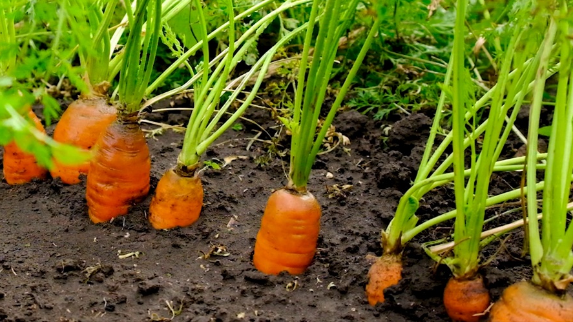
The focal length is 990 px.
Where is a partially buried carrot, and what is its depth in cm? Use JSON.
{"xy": [118, 171], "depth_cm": 59.7}
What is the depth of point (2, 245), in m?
0.589
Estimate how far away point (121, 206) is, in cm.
60.4
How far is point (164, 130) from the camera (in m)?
0.723
